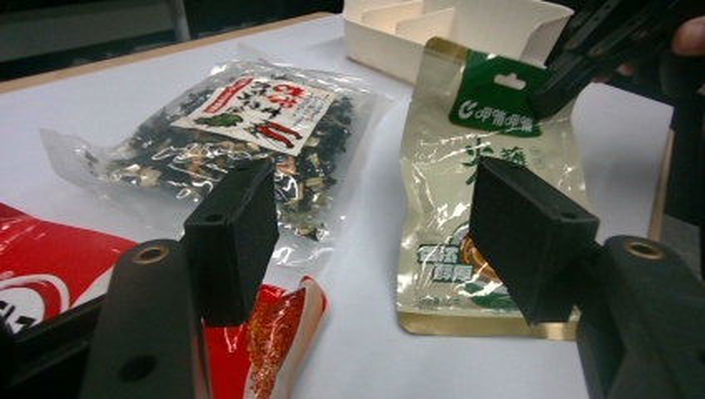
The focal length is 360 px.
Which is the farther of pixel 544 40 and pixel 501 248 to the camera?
pixel 544 40

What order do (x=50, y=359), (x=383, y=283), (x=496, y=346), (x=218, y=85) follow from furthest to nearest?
(x=218, y=85) → (x=383, y=283) → (x=496, y=346) → (x=50, y=359)

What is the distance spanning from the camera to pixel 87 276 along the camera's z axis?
0.186m

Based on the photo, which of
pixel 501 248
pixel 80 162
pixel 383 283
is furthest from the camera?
pixel 80 162

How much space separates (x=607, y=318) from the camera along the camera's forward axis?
66 mm

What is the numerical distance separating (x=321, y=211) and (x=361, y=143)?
0.109 m

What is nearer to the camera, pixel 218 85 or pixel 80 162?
pixel 80 162

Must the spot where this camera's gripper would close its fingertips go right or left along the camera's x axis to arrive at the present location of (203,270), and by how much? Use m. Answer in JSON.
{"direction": "left", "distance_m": 0.036}

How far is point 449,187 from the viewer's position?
228 mm

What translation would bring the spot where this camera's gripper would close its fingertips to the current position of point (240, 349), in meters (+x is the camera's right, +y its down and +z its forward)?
(-0.053, 0.069, 0.047)

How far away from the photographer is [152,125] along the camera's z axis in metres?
0.273

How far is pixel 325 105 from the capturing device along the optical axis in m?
0.331

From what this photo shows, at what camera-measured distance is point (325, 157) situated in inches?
10.65

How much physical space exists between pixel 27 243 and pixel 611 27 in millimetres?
383

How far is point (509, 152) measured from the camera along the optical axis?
0.794 ft

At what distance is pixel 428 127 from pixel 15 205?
26.9cm

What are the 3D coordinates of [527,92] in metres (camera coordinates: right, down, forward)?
(0.116, -0.071, 0.237)

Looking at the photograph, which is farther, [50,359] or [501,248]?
[501,248]

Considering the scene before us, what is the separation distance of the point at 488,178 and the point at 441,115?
0.483 feet

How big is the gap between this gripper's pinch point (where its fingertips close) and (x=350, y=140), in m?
0.194

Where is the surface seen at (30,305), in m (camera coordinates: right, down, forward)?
(-0.155, 0.051, 0.172)

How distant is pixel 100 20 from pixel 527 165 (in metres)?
1.809

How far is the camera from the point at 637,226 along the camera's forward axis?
10.76 inches

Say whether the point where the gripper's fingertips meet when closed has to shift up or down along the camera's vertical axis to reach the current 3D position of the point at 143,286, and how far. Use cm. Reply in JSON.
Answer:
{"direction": "down", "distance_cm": 2.0}

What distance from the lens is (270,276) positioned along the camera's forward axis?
0.672ft

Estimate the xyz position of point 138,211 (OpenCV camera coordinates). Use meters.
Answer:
(-0.130, 0.007, 0.219)
